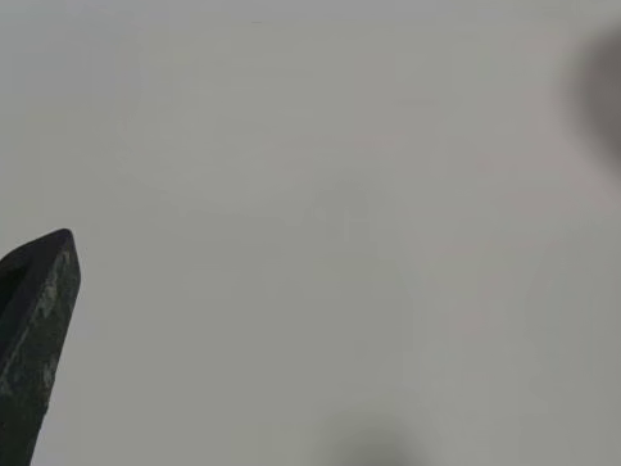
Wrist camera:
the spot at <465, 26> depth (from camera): 35.0 cm
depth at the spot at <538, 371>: 21.6 cm
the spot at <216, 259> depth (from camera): 25.0 cm
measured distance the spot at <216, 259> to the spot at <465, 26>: 16.5 cm
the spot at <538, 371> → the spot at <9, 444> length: 15.6 cm
